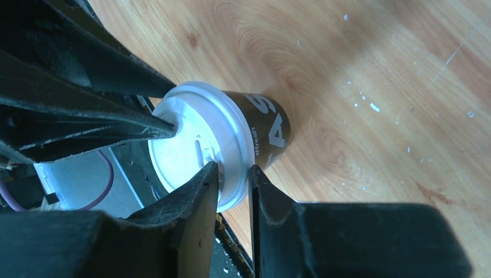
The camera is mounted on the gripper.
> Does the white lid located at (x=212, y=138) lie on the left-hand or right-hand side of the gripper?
left
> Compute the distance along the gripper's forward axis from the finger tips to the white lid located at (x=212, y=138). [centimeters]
around 0.8 centimeters
